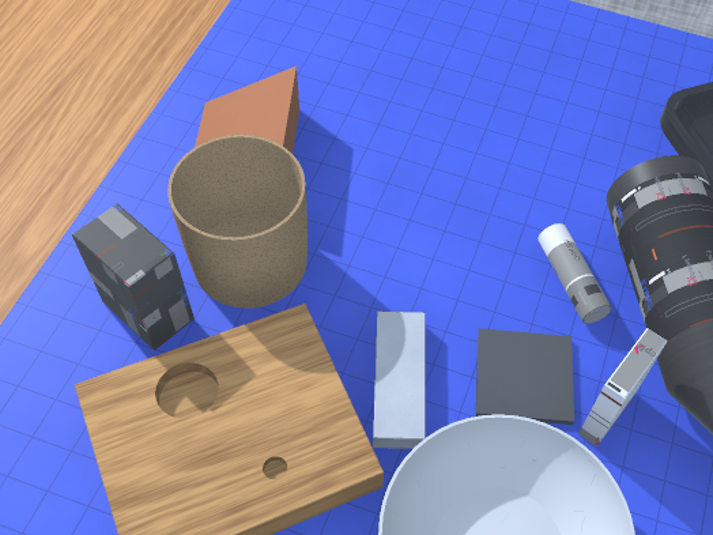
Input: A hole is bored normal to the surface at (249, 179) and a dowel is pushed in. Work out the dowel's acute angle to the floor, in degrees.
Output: 2°
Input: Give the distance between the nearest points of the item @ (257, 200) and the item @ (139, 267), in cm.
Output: 1.6 cm
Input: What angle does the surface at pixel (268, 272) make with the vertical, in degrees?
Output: 2°
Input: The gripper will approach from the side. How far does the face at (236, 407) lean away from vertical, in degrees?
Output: 90°
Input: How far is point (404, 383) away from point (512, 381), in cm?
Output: 6.9 cm
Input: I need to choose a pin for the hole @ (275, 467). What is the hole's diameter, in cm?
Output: 1.4 cm
